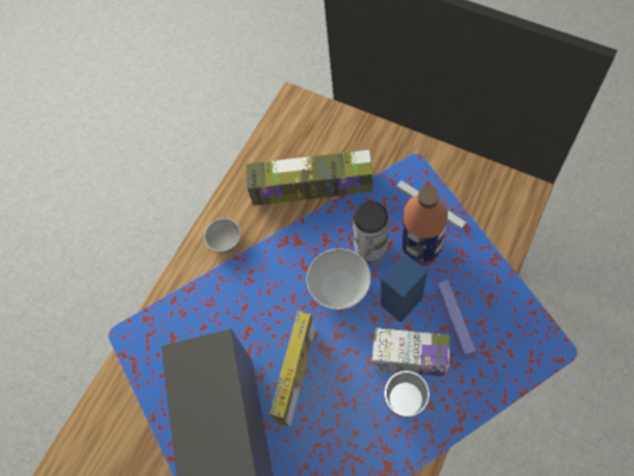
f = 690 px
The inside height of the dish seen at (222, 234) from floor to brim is 2.0cm.
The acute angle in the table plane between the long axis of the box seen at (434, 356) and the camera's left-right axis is 7°.
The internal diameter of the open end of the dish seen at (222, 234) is 5.7cm.
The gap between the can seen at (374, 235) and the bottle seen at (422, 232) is 2.3cm.
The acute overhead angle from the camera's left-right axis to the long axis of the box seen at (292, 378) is 76°.
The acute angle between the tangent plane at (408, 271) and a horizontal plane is 0°.
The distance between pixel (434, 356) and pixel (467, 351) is 5.8cm.
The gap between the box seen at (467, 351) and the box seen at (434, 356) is 1.6cm.
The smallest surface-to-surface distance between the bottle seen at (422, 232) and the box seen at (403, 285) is 3.5cm.
